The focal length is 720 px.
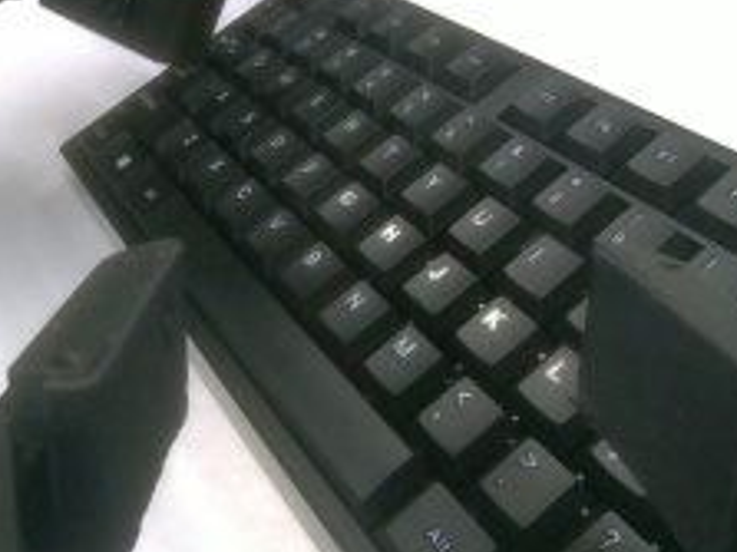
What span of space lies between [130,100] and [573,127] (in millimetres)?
161

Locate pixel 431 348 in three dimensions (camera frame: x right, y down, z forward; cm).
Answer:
(1.4, 1.6, 16.1)

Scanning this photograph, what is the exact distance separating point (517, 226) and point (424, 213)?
0.94 inches

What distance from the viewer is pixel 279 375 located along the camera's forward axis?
17.1cm

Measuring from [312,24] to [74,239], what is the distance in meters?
0.114

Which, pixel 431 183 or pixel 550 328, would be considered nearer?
pixel 550 328

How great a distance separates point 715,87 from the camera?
214 mm

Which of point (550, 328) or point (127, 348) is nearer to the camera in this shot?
point (127, 348)

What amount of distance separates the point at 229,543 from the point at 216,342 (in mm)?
49

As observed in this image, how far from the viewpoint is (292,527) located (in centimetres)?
16.7

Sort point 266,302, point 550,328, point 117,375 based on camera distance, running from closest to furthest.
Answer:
1. point 117,375
2. point 550,328
3. point 266,302

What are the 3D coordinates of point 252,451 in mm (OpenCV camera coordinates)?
(-29, 44, 180)

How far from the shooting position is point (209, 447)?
0.603ft

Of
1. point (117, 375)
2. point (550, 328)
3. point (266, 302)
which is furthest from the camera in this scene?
point (266, 302)

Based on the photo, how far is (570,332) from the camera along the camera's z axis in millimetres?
156

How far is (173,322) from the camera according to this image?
0.300 feet

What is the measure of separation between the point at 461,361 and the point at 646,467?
0.076 m

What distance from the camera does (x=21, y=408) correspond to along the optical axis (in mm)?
67

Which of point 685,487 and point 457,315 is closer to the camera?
point 685,487

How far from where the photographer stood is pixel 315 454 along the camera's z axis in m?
0.157

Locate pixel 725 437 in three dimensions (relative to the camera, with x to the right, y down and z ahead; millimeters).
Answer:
(35, 16, 74)

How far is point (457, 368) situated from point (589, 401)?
0.063 m

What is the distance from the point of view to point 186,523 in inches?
6.81
